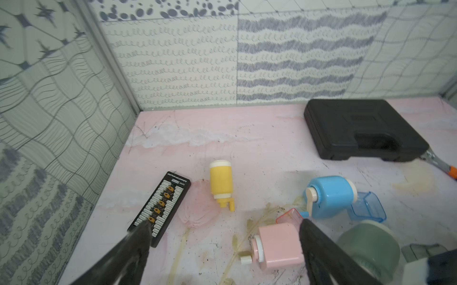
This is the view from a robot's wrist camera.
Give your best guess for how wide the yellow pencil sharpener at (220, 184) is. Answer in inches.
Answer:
1.8 inches.
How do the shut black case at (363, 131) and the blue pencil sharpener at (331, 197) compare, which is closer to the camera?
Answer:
The blue pencil sharpener.
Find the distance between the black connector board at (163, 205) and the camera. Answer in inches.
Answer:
14.1 inches.
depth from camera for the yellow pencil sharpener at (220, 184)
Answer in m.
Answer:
0.316 metres.
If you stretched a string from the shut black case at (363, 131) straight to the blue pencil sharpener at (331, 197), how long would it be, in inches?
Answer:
9.1 inches.
